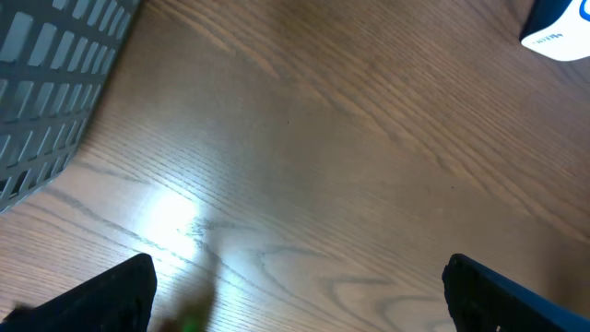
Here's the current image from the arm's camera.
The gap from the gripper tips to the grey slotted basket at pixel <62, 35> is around 8.4 in.
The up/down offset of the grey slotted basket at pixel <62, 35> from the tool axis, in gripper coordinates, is 2.5 in up.
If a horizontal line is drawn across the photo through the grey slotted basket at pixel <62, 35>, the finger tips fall below it.
